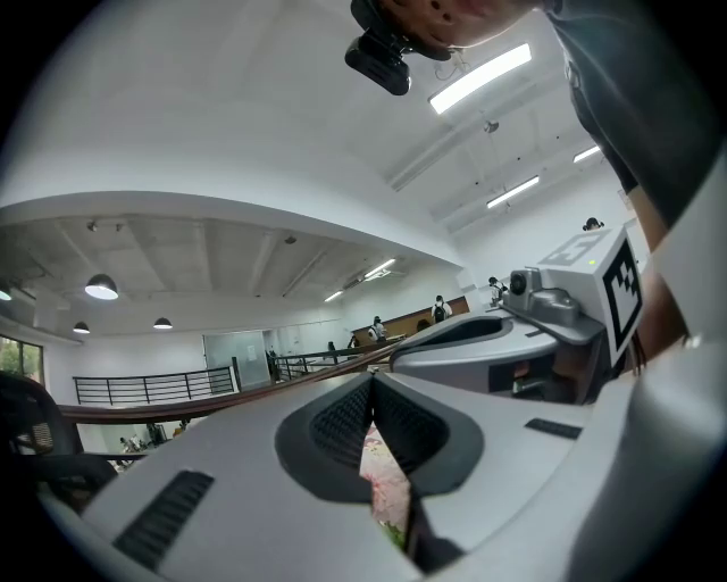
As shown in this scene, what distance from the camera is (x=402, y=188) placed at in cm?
341.3

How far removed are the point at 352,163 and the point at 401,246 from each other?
1.766 meters

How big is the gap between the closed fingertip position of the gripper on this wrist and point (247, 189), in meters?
1.875

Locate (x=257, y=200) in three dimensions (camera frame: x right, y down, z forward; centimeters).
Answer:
(-97.7, -80.9, 130.7)

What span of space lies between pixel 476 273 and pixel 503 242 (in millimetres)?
1259

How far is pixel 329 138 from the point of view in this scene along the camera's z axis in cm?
214.6

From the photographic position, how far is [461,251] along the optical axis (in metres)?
5.024

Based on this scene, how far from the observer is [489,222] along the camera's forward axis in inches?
173.96

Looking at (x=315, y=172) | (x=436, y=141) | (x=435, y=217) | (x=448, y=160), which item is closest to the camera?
(x=315, y=172)

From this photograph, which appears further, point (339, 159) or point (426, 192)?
point (426, 192)

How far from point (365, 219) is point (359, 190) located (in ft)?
2.141

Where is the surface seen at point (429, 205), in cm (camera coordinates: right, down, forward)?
(179.6, -232.8, 428.2)

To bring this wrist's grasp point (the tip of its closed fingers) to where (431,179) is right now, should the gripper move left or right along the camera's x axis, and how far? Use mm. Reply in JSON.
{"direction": "right", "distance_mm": 1516}

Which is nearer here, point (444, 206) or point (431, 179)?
point (431, 179)

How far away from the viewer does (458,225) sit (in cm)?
490.3

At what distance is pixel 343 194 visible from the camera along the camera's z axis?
2.296 m

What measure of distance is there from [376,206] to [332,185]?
2.901 feet

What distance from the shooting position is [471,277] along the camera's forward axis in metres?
4.852

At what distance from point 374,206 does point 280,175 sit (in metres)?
1.580

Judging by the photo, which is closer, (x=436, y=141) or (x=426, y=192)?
(x=436, y=141)

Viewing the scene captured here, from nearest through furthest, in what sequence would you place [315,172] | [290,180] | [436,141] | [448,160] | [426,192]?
[290,180] → [315,172] → [436,141] → [448,160] → [426,192]

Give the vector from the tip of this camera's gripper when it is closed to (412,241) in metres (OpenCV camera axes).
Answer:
(0.940, -0.999, 3.133)

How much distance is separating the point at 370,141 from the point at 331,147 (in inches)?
26.92

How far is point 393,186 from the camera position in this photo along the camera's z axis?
3.399 meters

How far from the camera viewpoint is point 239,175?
1256 mm

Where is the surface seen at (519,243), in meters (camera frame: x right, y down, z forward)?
(4.531, -1.337, 3.917)
